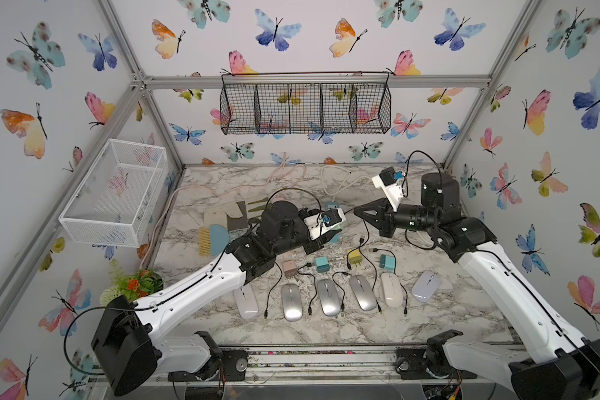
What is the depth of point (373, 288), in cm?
89.2
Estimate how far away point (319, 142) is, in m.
1.188
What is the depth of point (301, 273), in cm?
92.3
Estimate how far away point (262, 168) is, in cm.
124.2
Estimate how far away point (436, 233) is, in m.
0.538
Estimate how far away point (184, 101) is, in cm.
102.7
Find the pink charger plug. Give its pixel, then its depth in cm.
(289, 267), 91.5 cm
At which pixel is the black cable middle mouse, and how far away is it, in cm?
(344, 273), 92.0 cm
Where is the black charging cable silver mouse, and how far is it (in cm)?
(310, 309), 85.0 cm
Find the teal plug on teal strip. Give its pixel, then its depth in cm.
(389, 262), 92.9 cm
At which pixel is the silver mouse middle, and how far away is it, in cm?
(330, 300), 85.6 cm
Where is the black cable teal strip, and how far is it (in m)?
(396, 277), 0.902 m
